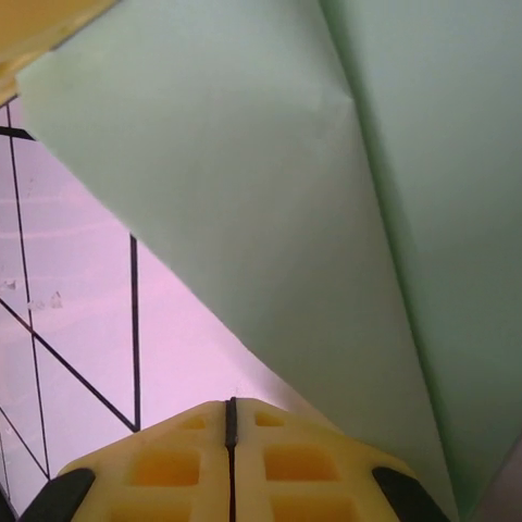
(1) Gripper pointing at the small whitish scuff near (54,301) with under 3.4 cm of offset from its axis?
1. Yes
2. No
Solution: 2
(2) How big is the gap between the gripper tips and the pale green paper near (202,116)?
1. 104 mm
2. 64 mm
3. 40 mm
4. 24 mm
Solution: 2
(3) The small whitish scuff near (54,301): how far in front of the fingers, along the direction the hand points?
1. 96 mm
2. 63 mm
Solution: 1
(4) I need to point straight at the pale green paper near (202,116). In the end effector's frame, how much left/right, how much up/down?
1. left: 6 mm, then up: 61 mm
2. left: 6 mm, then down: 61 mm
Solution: 1
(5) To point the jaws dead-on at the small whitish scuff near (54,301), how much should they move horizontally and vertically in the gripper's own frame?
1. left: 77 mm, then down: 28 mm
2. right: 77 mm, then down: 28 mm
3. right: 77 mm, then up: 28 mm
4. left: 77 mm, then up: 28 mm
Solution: 1
